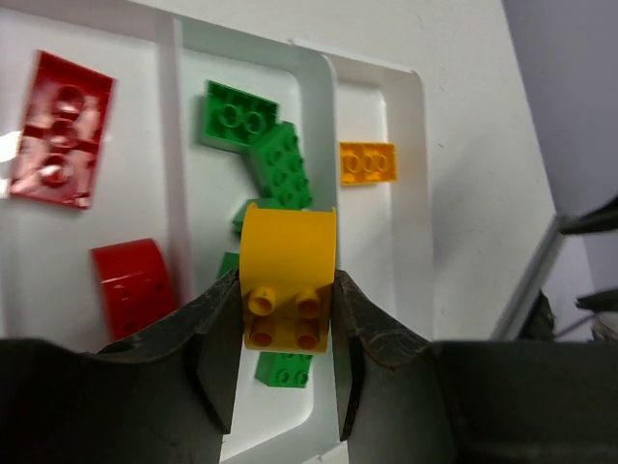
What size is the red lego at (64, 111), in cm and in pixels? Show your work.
Physical span ≈ 6.3 cm
Edges: (48, 200), (74, 63)
Span in the image = √((74 - 48)² + (200 - 63)²) = 139 px
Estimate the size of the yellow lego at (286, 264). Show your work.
Physical span ≈ 5.2 cm
Edges: (280, 350), (291, 211)
Span in the image = √((291 - 280)² + (350 - 211)²) = 139 px
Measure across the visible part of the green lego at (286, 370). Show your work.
Physical span ≈ 3.5 cm
Edges: (256, 368), (308, 372)
Span in the image = √((308 - 256)² + (372 - 368)²) = 52 px
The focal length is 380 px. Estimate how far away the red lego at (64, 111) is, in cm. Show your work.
Distance = focal length · physical span / span in the image = 380 · 6.3 / 139 = 17.2 cm
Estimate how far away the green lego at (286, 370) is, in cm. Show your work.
Distance = focal length · physical span / span in the image = 380 · 3.5 / 52 = 25.6 cm
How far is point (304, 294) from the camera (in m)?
0.126
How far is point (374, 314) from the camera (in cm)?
9.6
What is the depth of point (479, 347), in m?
0.033
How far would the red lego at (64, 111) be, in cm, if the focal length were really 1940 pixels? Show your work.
Distance = focal length · physical span / span in the image = 1940 · 6.3 / 139 = 87.9 cm
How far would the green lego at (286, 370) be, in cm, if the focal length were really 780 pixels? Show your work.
Distance = focal length · physical span / span in the image = 780 · 3.5 / 52 = 52.5 cm
